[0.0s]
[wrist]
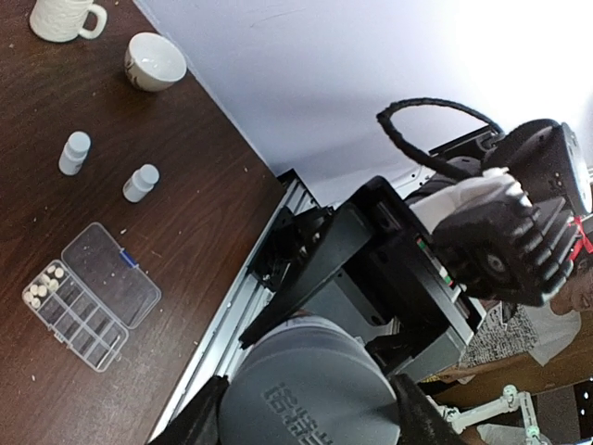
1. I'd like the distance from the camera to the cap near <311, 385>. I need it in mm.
77 millimeters
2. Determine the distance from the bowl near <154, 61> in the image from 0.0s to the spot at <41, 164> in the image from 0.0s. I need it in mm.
287 millimeters
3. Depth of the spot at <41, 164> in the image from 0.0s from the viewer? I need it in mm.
296 millimeters
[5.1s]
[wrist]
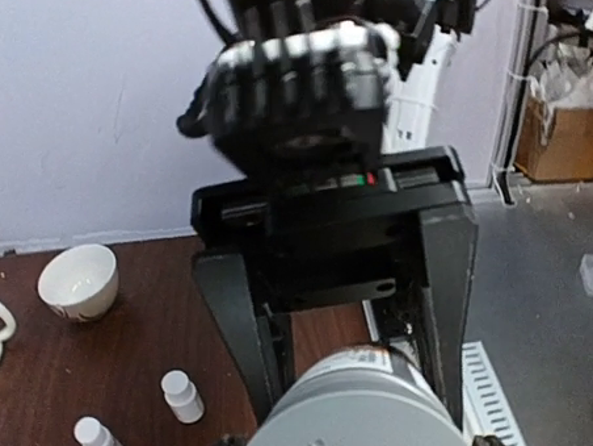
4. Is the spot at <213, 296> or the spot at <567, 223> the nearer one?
the spot at <213, 296>
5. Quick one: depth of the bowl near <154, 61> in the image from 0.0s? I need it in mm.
465 millimeters
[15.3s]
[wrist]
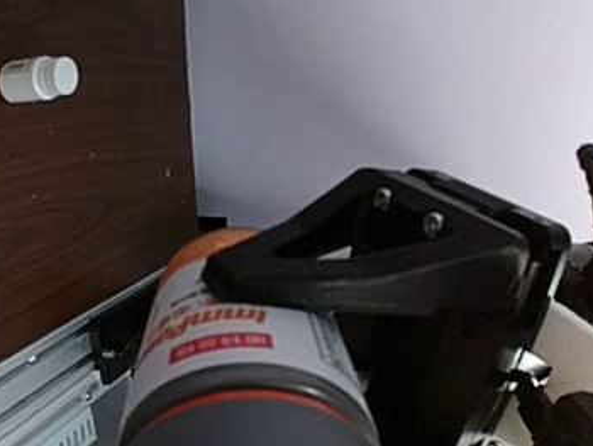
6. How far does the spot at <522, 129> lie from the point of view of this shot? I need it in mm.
656 millimeters
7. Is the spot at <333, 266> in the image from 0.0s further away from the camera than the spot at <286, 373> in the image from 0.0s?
yes
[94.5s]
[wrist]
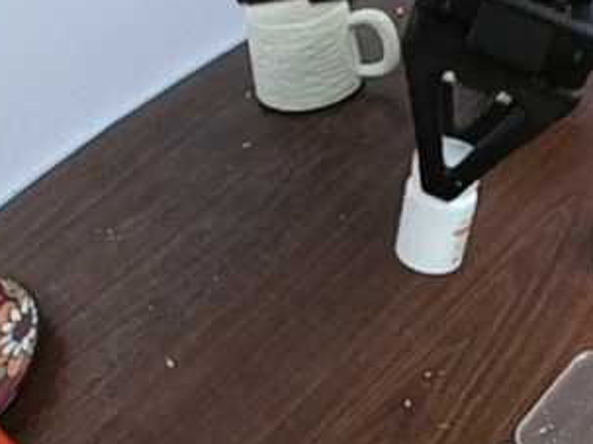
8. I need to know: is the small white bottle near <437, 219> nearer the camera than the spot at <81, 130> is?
yes
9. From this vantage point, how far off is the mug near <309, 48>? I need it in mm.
548 millimeters
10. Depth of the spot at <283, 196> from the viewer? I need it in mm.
504 millimeters
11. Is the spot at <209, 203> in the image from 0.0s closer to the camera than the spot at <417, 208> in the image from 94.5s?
no
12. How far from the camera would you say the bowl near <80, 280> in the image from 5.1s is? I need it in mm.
576 millimeters
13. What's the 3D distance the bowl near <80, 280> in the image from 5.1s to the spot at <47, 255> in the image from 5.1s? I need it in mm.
161 millimeters
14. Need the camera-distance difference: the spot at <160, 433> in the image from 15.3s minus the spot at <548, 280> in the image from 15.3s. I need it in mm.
-77 millimeters
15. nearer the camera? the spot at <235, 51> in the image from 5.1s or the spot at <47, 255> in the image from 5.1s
the spot at <235, 51> in the image from 5.1s
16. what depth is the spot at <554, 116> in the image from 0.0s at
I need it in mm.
486 millimeters
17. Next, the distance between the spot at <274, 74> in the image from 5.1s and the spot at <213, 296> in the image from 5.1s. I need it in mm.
88 millimeters
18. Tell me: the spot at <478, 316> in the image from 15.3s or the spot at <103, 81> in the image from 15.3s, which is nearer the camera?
the spot at <478, 316> in the image from 15.3s
